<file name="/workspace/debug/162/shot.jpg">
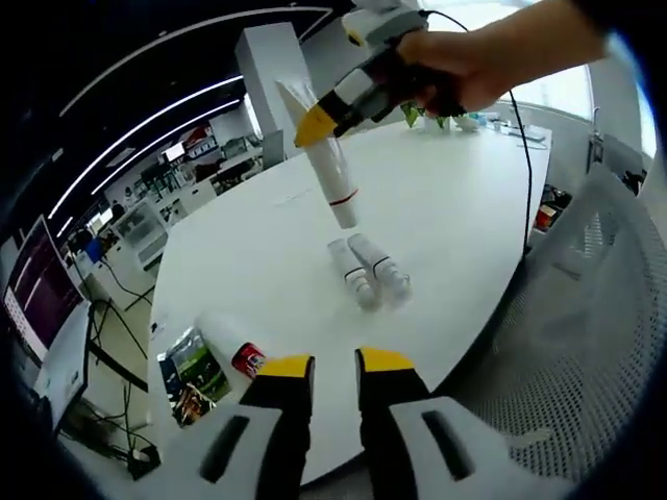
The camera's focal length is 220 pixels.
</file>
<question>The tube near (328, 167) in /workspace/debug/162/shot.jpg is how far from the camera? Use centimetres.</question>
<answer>21.2 cm</answer>
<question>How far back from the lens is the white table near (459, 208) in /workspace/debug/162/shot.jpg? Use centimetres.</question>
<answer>37.5 cm</answer>
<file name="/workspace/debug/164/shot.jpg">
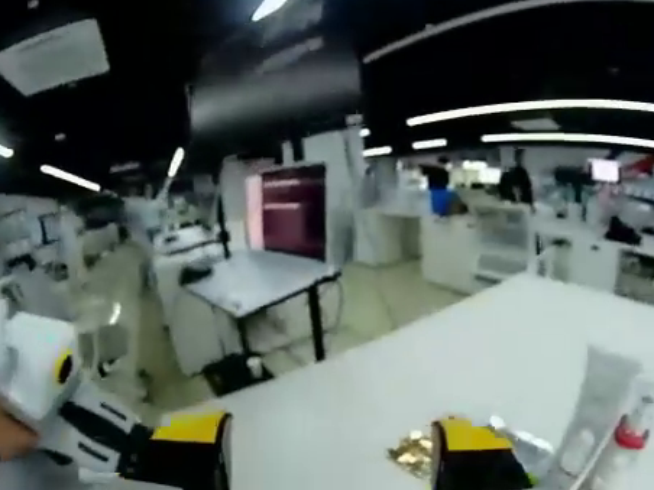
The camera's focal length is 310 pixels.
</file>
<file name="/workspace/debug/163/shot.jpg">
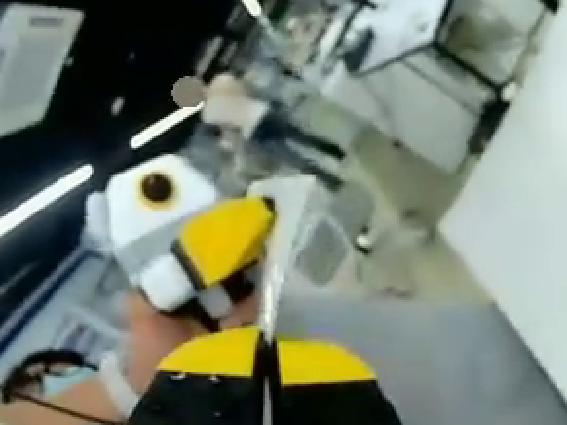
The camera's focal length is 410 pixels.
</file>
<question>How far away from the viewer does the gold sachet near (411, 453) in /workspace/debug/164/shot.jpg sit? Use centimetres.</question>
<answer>30.5 cm</answer>
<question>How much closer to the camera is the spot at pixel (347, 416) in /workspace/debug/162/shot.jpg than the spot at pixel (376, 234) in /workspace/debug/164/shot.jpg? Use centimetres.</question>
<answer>327.9 cm</answer>
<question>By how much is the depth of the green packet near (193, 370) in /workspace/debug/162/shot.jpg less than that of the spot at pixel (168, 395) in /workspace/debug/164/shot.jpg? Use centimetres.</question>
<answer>122.2 cm</answer>
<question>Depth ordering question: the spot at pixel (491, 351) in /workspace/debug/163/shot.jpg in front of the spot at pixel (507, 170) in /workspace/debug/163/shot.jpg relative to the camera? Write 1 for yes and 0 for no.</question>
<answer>1</answer>
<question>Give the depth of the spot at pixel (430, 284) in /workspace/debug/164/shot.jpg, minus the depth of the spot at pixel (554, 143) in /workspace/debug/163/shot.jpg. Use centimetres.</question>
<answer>258.9 cm</answer>
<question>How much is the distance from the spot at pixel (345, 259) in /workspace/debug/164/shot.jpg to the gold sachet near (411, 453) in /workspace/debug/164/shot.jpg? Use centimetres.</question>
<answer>369.4 cm</answer>
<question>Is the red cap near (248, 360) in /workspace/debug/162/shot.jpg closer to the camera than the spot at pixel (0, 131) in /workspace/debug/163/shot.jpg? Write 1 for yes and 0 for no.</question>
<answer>1</answer>
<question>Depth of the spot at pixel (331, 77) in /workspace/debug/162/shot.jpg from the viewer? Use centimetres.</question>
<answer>272.3 cm</answer>
